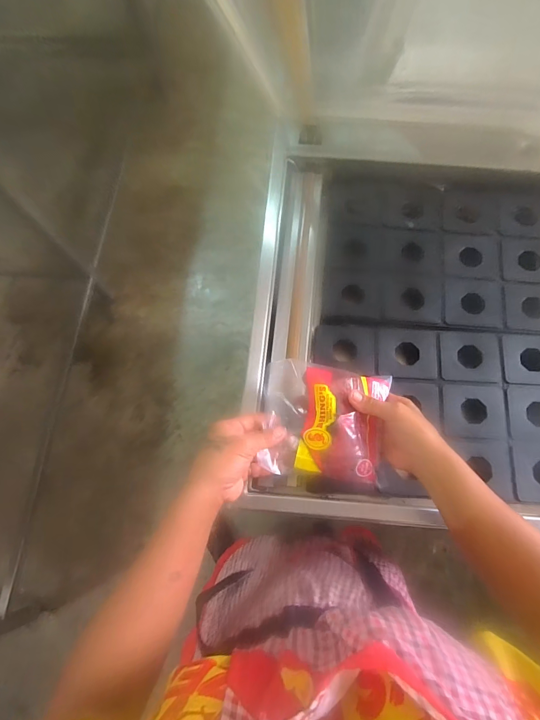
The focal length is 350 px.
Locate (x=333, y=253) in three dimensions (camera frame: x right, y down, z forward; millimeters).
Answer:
(105, -166, 584)

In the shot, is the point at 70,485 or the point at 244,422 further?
the point at 70,485

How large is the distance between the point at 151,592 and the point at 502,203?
75.4 centimetres

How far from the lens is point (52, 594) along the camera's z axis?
3.927ft

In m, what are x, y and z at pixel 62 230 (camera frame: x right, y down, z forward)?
(-0.983, -0.593, 1.863)

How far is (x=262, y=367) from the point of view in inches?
18.75

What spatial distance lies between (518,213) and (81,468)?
1.446m

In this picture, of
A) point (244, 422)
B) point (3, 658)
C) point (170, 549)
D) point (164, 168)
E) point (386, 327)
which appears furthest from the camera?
point (164, 168)

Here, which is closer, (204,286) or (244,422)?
(244,422)

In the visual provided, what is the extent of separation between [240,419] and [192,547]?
142mm

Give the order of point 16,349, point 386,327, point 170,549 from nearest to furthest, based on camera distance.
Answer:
point 170,549 → point 386,327 → point 16,349

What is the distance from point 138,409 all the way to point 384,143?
114.8 cm

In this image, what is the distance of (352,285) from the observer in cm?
56.4

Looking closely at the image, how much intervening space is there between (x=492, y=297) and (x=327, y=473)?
0.394m

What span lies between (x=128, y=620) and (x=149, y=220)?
1.758m

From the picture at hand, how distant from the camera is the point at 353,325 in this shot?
0.539 m

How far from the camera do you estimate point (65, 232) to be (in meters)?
1.842

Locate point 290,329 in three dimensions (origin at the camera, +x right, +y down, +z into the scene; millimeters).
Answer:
(32, -40, 520)

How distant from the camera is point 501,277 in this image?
0.546 m

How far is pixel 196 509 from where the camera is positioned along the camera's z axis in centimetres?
31.3

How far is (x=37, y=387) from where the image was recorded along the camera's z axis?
1.498m

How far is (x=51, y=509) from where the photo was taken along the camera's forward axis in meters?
1.219

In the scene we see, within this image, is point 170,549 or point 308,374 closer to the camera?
point 170,549
